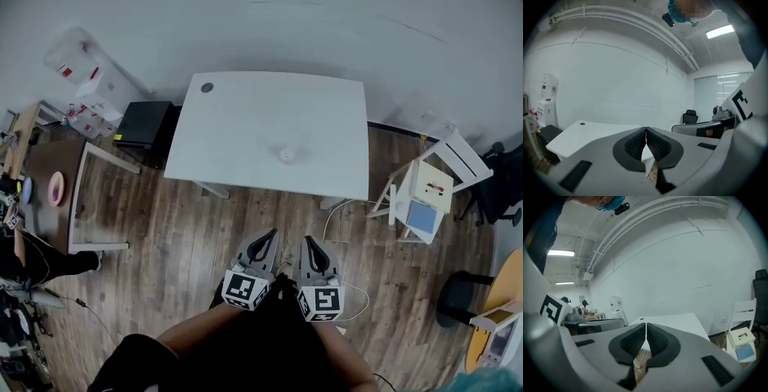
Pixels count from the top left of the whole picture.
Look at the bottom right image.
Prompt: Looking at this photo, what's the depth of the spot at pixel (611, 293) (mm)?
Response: Its depth is about 1891 mm.

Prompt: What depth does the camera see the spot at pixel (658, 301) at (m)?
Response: About 1.11 m from the camera.

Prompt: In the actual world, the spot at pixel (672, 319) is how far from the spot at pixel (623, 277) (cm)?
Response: The distance is about 149 cm.

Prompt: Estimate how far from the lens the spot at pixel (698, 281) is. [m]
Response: It's 0.73 m away.

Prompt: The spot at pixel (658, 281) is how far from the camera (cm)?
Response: 106 cm or so.

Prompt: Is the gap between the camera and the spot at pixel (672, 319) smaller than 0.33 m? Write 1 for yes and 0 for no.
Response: 0

